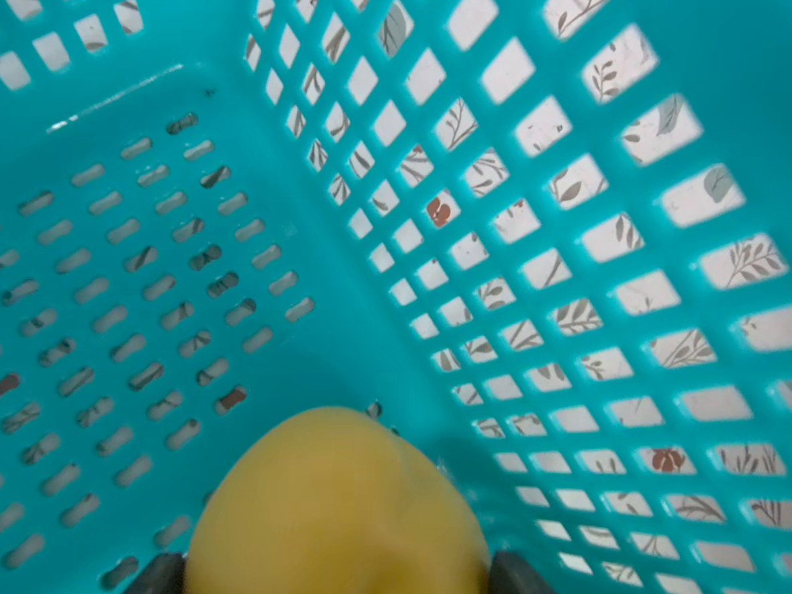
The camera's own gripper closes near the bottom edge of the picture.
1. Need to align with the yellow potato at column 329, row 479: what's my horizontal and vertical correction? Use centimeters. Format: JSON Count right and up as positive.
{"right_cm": 0, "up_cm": 3}
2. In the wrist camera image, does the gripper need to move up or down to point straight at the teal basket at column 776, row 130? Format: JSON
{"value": "up"}
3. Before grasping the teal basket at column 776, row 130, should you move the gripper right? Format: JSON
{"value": true}
